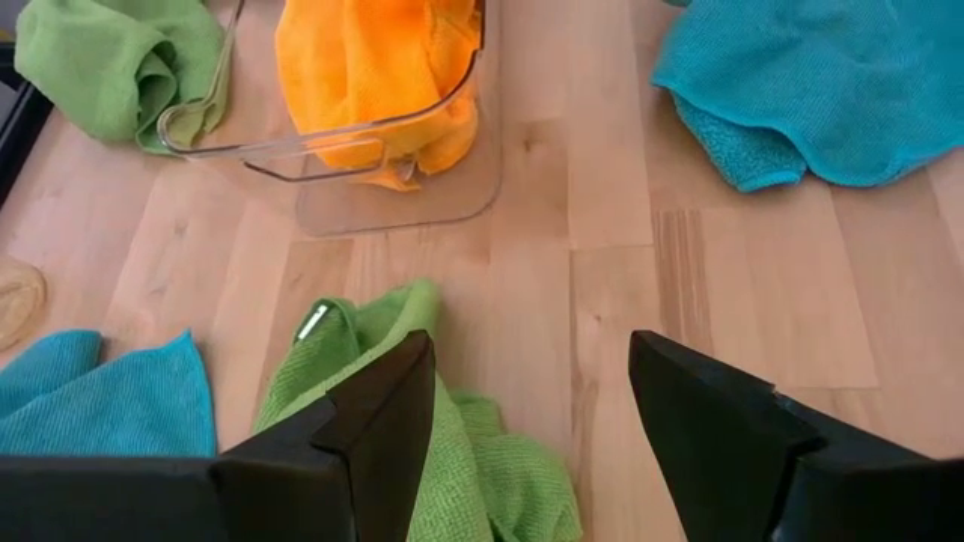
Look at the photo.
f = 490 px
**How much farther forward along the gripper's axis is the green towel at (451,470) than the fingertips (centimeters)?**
4.2 cm.

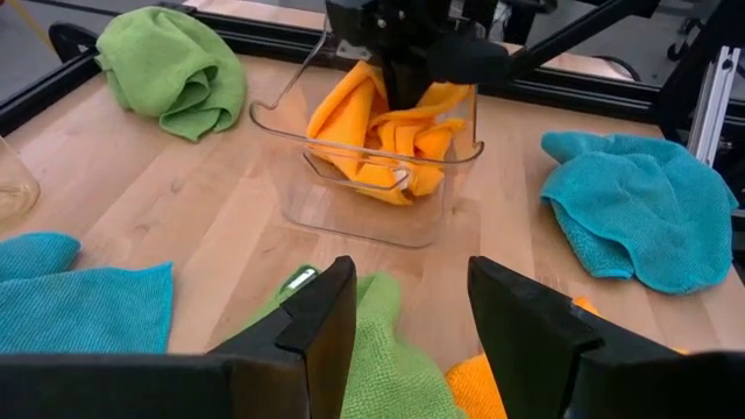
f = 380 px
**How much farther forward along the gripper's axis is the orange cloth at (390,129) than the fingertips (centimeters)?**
27.6 cm.

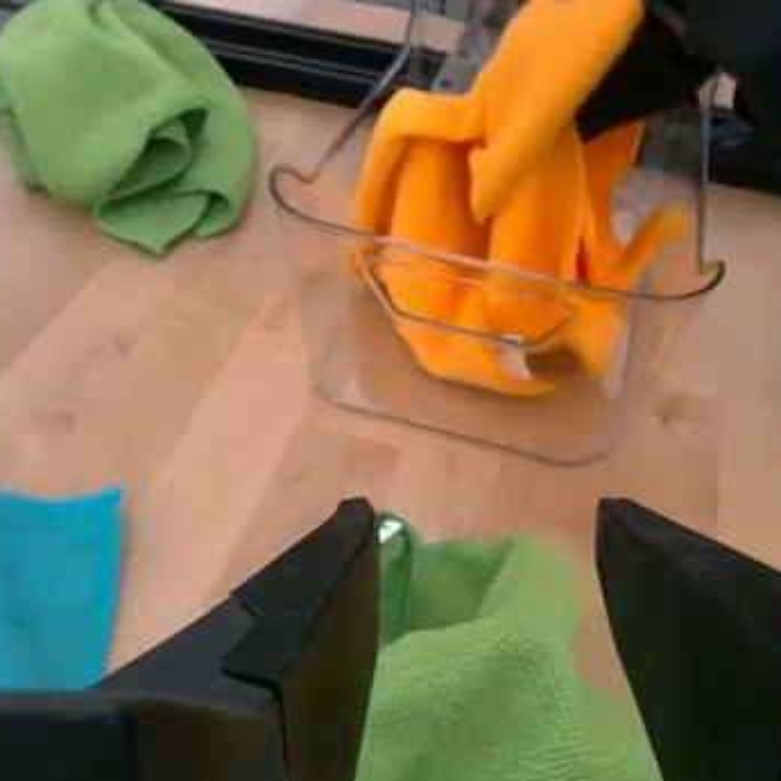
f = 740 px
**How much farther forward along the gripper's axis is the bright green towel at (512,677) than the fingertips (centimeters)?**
4.5 cm.

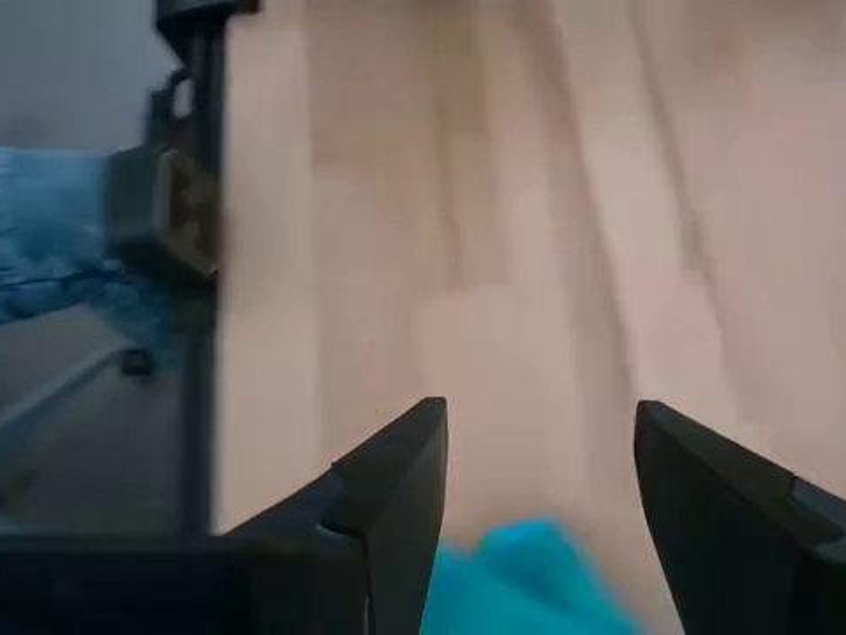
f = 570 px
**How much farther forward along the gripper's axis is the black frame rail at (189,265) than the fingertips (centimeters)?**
14.5 cm.

